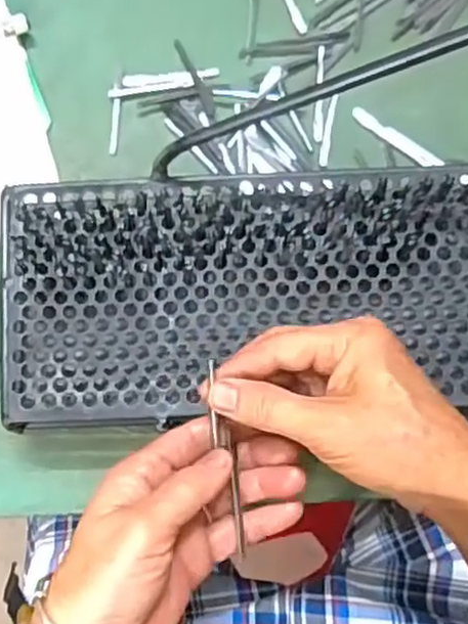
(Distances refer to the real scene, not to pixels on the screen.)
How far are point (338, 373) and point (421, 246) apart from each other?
0.13 metres

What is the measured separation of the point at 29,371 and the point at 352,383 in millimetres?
187

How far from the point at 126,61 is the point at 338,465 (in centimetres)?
34.3

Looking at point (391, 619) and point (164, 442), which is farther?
point (391, 619)

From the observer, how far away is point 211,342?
0.40 m

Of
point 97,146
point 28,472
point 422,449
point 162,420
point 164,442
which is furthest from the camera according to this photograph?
point 97,146

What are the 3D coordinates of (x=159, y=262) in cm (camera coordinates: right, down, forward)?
(-4.5, -2.8, 40.5)

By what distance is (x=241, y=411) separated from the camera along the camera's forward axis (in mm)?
318

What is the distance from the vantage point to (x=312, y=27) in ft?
1.71

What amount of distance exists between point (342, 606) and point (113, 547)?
22.2 cm

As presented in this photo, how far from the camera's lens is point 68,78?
50.2cm

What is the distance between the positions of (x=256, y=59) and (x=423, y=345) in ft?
0.81

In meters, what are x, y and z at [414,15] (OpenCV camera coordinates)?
(0.127, -0.210, 0.525)

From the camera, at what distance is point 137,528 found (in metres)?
0.28

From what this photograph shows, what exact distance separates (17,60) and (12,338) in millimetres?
226

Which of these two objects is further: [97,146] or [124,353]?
[97,146]

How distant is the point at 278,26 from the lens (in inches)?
20.55

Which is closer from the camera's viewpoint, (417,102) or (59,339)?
(59,339)

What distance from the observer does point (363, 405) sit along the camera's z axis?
300 mm

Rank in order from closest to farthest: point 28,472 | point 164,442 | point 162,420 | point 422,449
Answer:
1. point 422,449
2. point 164,442
3. point 162,420
4. point 28,472

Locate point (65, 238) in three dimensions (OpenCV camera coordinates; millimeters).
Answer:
(-101, -43, 405)

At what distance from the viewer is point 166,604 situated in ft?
1.00

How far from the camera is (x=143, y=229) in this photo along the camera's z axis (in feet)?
1.33
